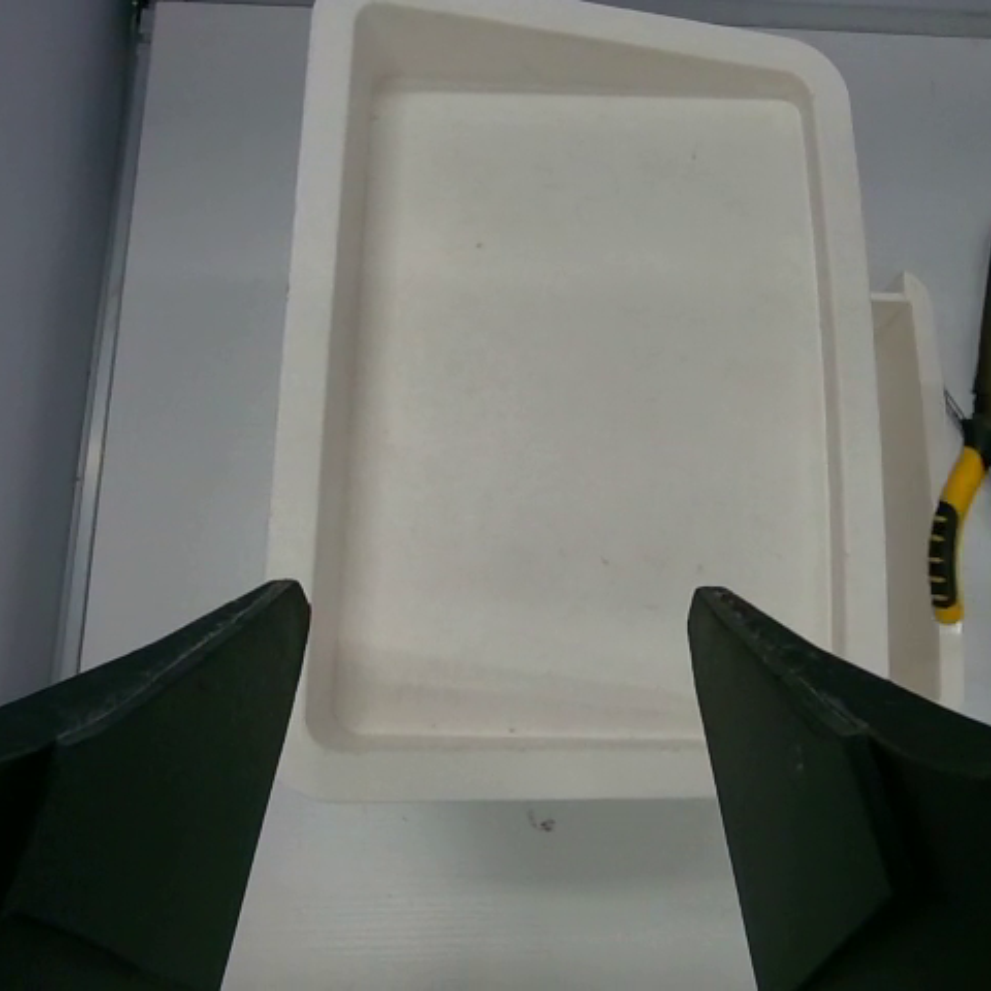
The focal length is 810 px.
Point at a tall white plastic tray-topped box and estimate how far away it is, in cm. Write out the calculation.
Location: (579, 401)
Edges: (281, 399), (876, 399)
Apparent span = 876 - 281 = 595 px
True span ≈ 19.5 cm
Depth = focal length × true span / apparent span = 810 × 19.5 / 595 = 26.5 cm
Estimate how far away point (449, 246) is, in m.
0.287
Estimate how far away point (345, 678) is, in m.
0.251
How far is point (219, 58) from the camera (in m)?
0.567
